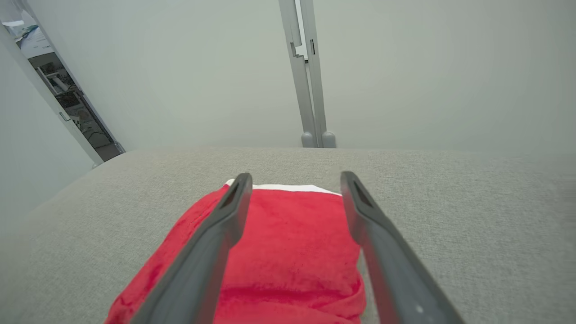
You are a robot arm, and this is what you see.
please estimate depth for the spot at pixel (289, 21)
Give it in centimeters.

55.1 centimeters or so.

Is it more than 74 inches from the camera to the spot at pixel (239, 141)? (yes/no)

no

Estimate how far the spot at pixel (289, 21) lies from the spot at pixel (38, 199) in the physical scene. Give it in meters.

About 0.983 meters apart.

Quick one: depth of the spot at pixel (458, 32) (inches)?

17.6 inches from the camera.

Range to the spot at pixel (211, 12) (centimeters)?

Depth: 59.6 centimeters.

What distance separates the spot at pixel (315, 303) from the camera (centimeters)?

That's 15.3 centimeters.

